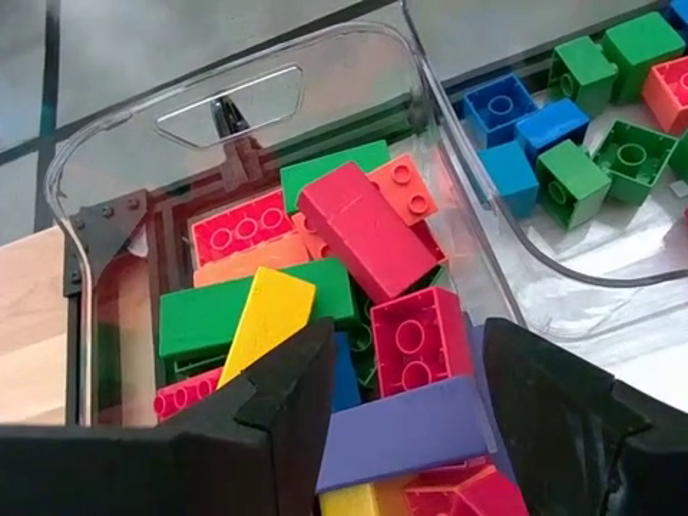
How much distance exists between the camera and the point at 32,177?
1.752 meters

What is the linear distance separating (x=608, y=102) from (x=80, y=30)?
2438mm

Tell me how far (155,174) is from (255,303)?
18.2 centimetres

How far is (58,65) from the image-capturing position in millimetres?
2019

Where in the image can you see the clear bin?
(106, 187)

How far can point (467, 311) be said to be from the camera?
0.806 ft

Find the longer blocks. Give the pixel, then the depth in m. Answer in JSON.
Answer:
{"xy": [364, 228], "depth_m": 0.202}

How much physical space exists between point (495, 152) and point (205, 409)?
21.8 centimetres

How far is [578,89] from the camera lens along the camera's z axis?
25.0 centimetres

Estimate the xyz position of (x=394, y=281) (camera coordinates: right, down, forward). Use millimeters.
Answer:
(22, 10, 196)

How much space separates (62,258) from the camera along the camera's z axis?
13.13 inches

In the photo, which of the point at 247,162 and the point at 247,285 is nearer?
the point at 247,285

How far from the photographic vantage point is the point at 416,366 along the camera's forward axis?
17.5cm

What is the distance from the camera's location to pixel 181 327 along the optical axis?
213 millimetres

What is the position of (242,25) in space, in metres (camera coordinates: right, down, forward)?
(-0.395, -0.913, 1.826)

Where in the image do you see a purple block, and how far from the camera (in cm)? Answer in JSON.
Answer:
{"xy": [402, 429], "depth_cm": 14.9}

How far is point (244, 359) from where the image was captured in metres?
0.174

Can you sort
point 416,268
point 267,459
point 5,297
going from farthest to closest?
1. point 5,297
2. point 416,268
3. point 267,459

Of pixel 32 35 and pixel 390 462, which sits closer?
pixel 390 462

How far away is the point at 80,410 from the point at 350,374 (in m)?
0.167
